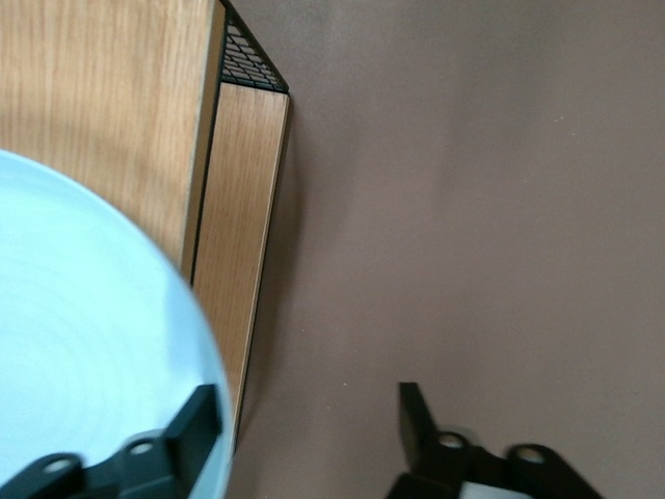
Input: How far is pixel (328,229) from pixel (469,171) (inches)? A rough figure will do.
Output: Around 4 inches.
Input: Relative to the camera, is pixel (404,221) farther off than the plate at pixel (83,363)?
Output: Yes.
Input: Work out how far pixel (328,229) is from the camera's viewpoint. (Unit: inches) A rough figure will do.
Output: 12 inches.
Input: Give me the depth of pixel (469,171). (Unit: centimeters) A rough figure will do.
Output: Close to 29 centimeters.
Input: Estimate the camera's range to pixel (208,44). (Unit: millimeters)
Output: It's 135 millimeters away.
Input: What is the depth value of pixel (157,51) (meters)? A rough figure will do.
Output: The camera is 0.14 meters from pixel (157,51).
